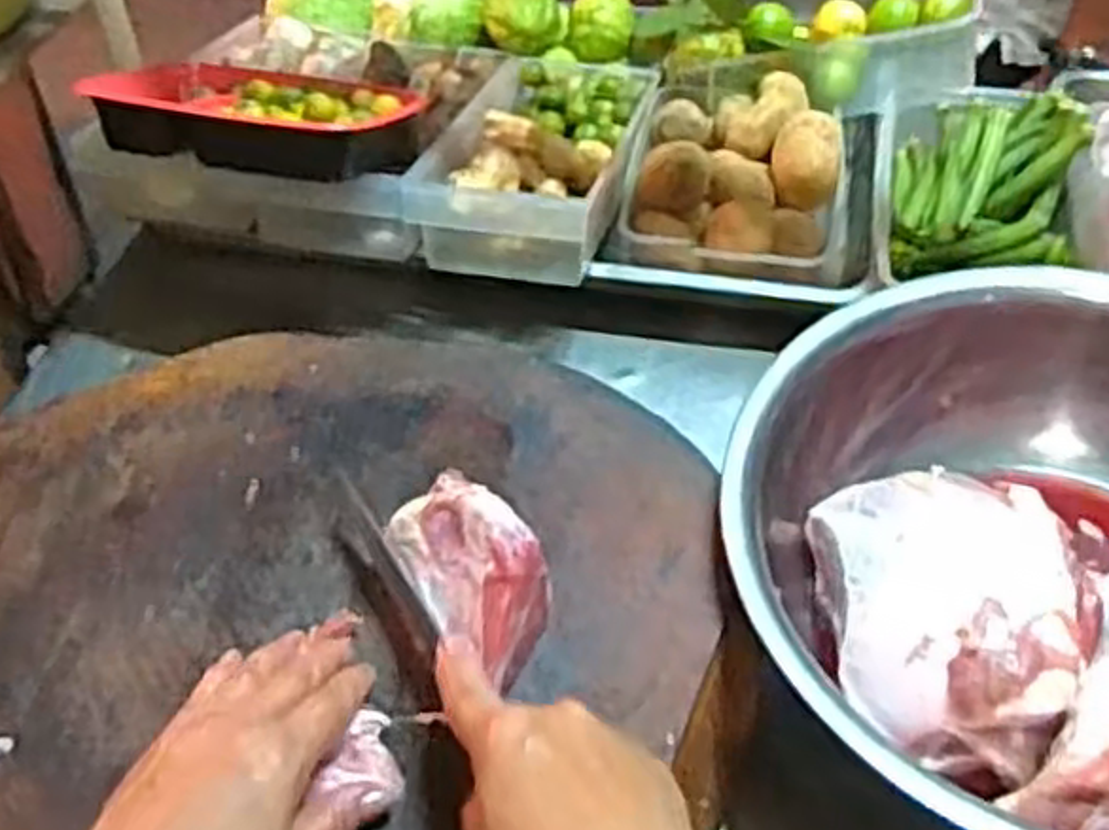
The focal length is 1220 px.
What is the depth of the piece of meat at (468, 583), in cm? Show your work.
Edges: (410, 499), (531, 654)
Real size ≈ 9.3 cm
Apparent size = sqrt((531 - 410)^2 + (654 - 499)^2) = 197 px
Distance = focal length * real size / apparent size = 1220 * 9.3 / 197 = 57.6 cm
